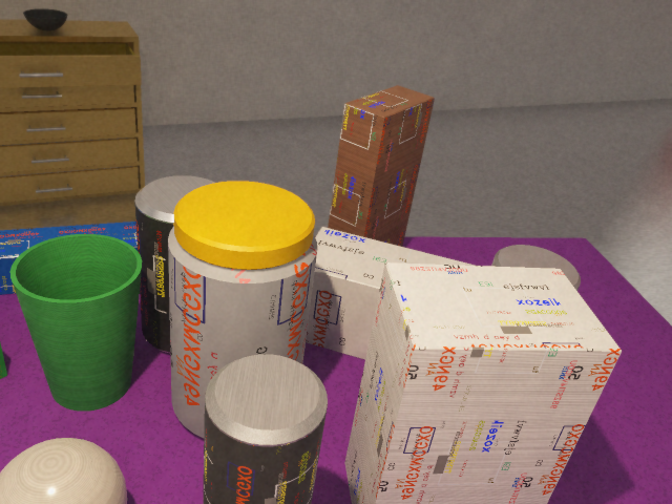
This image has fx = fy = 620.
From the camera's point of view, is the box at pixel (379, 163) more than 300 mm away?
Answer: Yes.
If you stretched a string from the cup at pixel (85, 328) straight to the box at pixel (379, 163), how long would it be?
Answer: Roughly 262 mm.
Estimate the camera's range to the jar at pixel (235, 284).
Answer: Roughly 332 mm.
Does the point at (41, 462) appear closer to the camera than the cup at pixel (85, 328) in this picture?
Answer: Yes.
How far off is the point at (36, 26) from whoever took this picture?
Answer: Roughly 2002 mm.
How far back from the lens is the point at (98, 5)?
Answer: Roughly 2591 mm.
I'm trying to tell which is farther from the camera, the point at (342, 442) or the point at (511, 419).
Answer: The point at (342, 442).
